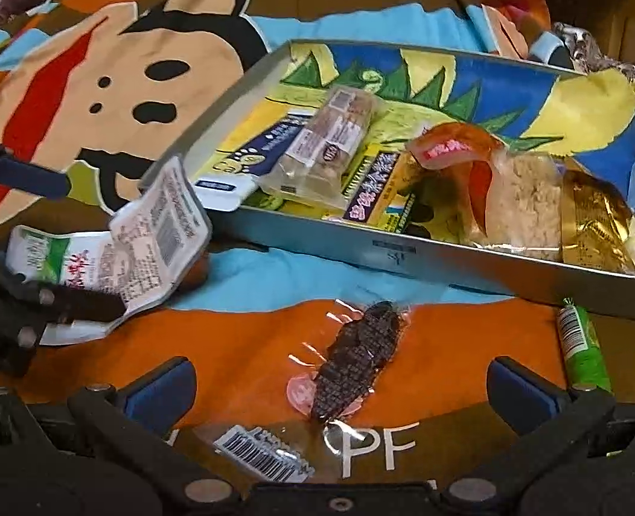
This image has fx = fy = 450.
1. Please tell me the depth of the point at <20, 337> as seen from the camera. [m]
About 0.128 m
2. How far away from the viewer does the point at <608, 261> sit, in m?
About 0.209 m
3. Which is the more distant of the point at <555, 123> and the point at <501, 190>?
The point at <555, 123>
